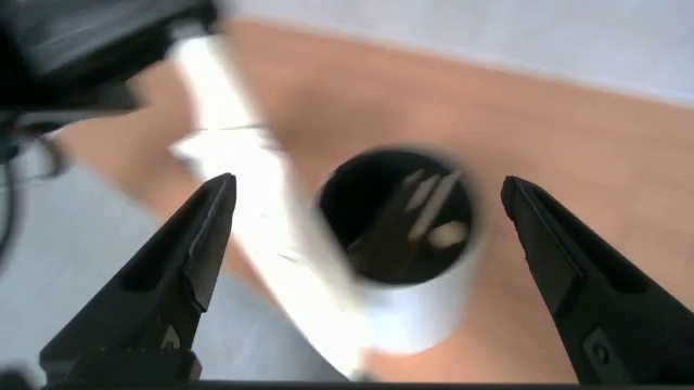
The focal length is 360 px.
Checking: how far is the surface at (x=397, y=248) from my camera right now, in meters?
0.28 m

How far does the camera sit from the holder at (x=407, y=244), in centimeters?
28 cm

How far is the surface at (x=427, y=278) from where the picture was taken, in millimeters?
259 mm

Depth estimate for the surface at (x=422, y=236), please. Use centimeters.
28 cm

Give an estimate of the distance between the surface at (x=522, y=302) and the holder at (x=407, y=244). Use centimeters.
24 cm

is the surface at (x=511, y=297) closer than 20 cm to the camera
no

